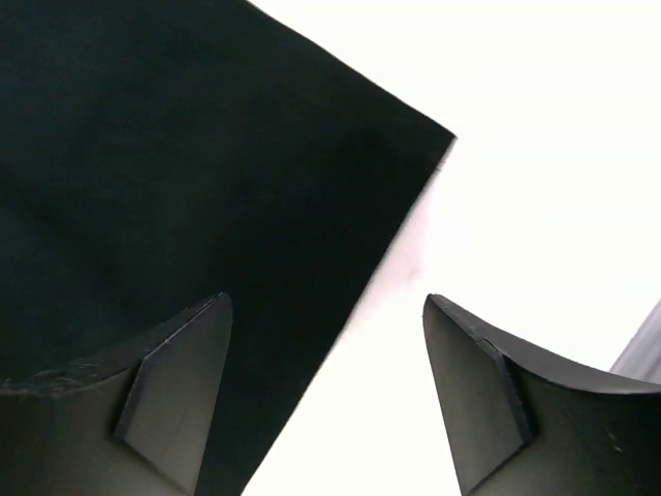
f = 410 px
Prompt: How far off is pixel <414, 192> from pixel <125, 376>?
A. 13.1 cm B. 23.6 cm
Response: A

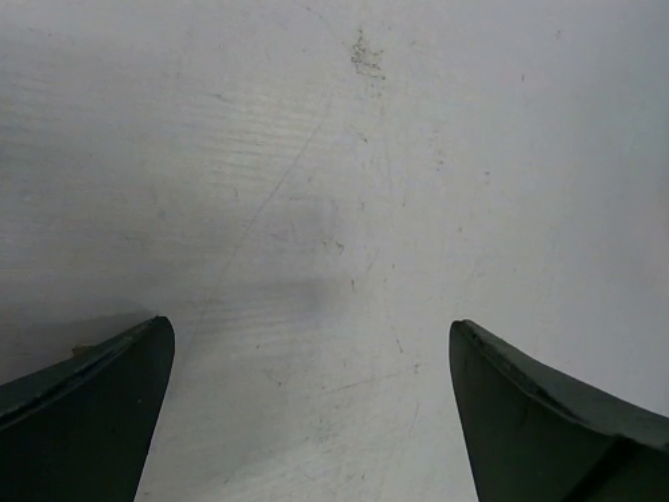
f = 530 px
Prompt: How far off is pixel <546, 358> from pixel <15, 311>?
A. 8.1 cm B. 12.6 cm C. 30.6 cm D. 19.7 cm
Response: C

